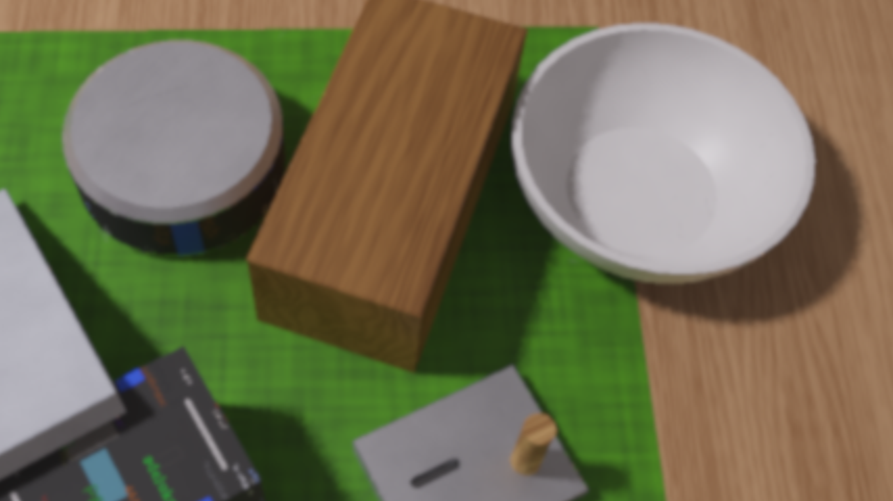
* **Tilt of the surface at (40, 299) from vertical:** 65 degrees
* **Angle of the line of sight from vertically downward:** 29 degrees
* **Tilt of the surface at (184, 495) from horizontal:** 0 degrees
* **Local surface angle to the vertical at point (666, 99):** 45 degrees
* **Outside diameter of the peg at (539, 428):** 1 centimetre
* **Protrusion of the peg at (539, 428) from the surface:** 3 centimetres
